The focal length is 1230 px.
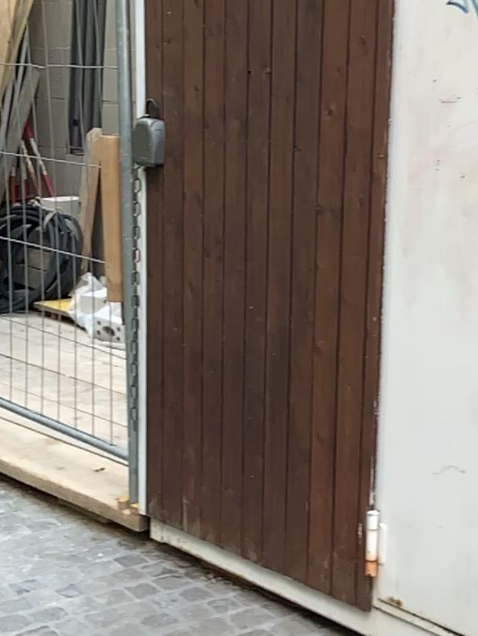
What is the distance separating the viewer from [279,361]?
3224 mm

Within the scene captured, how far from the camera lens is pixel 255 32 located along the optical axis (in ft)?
10.3

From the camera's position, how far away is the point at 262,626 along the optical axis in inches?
131

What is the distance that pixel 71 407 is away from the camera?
4737mm

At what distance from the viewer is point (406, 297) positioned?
2.88 m

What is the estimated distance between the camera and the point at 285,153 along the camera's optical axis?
10.2 feet

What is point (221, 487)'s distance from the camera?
3.50 metres

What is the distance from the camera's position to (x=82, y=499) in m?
4.11

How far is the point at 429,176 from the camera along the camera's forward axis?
2784 mm

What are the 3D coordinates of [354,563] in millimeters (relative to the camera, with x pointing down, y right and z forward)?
(624, 293, 3105)
